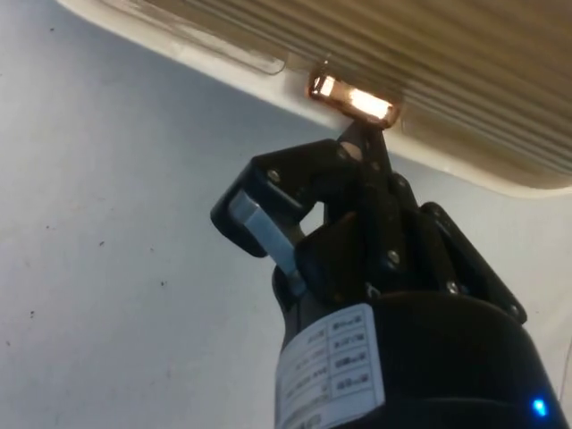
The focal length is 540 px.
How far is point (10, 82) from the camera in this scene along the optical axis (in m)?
0.37

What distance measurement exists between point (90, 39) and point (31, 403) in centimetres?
30.2

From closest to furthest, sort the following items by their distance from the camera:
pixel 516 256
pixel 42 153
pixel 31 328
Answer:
pixel 42 153
pixel 31 328
pixel 516 256

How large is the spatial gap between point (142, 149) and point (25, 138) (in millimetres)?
79

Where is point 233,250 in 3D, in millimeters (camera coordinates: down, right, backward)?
(22, -44, -447)

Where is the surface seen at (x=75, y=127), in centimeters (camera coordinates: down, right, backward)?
(-6.8, -15.0, -38.7)

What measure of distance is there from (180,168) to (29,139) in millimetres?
104

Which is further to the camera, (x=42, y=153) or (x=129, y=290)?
(x=129, y=290)

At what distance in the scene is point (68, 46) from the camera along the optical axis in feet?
1.21

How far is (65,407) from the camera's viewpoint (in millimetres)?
470

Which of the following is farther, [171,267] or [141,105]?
[171,267]

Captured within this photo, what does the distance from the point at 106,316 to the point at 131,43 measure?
8.49 inches

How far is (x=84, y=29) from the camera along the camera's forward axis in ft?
1.20

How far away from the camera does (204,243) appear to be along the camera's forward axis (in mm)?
439

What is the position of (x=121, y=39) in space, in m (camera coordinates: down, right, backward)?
(-0.125, -0.113, -0.373)

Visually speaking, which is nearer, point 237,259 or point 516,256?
point 237,259

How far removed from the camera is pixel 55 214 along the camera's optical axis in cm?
40.7

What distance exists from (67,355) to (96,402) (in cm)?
5.4

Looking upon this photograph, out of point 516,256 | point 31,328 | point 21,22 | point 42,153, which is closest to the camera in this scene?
point 21,22

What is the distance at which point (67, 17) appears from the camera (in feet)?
1.19

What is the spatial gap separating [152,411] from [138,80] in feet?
0.95

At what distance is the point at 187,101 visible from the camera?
1.299ft

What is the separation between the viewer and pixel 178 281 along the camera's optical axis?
17.59 inches
